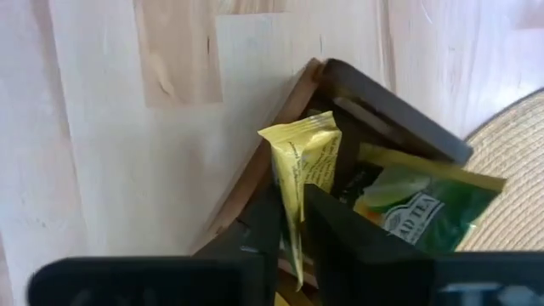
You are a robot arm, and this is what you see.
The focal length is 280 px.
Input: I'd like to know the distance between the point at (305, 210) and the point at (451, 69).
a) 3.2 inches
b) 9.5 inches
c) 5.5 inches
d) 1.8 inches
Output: c
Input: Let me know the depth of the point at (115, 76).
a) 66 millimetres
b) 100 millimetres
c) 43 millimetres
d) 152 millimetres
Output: d
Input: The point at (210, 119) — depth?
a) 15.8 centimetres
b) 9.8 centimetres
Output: a
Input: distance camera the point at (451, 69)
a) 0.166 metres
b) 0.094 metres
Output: a
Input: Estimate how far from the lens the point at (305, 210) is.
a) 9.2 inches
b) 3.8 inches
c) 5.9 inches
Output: b
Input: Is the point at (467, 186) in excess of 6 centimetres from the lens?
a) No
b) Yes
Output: b
